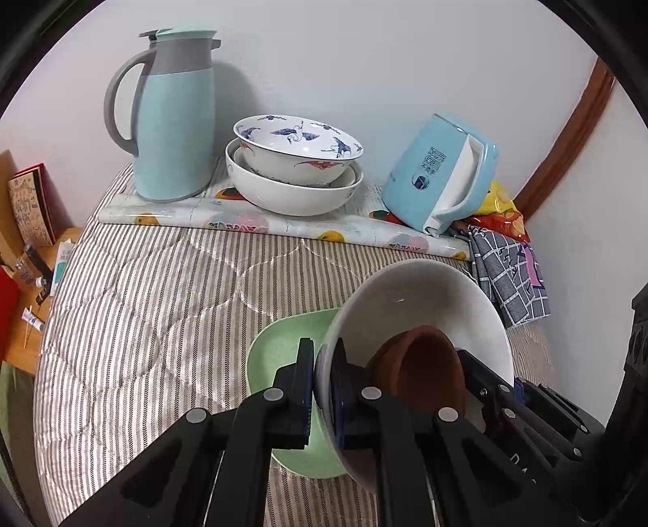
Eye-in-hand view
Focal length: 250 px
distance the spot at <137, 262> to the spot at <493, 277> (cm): 52
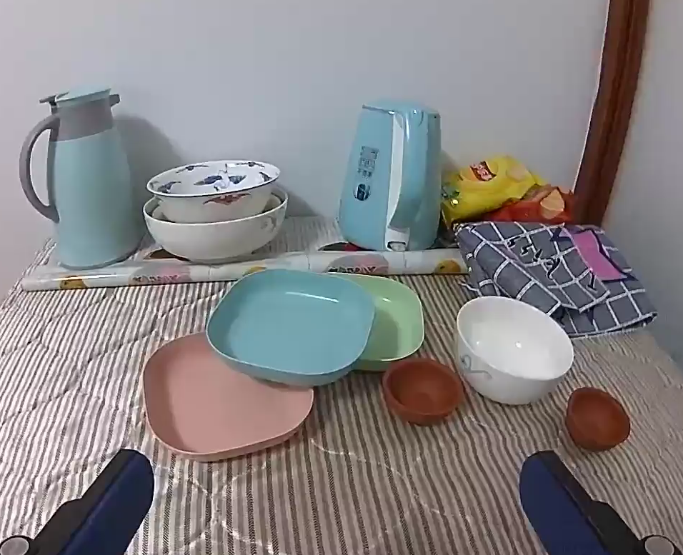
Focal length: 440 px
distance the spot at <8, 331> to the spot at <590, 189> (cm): 97
